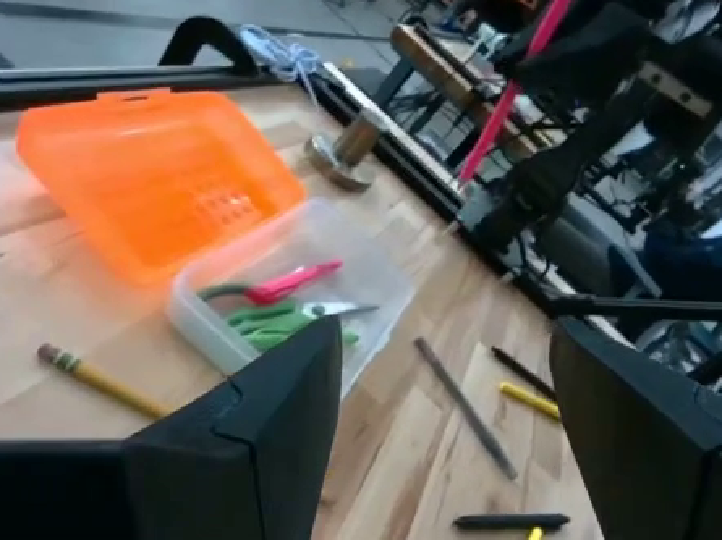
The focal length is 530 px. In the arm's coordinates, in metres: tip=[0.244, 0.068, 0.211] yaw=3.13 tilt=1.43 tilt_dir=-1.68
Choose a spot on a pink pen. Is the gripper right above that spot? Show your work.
Pink pen: pixel (290, 282)
Going straight down, the gripper lands: below the picture
Offset right in the picture ≈ 0.010 m
Offset up in the picture ≈ 0.265 m
Picture right, in the arm's axes = (cos(yaw), sin(yaw)) = (cos(3.13), sin(3.13)) = (-1.000, 0.012)
Picture up, in the arm's axes = (-sin(yaw), cos(yaw)) = (-0.012, -1.000)
Move = offset right × picture right + offset up × picture up = 0.010 × (-1.000, 0.012) + 0.265 × (-0.012, -1.000) = (-0.013, -0.265) m
Goal = tip + move = (0.244, 0.068) + (-0.013, -0.265) = (0.231, -0.197) m
Length of the move = √((-0.013)² + (-0.265)²) = 0.265 m
Lined up (within 0.02 m)? 0.265 ≥ 0.02, so no
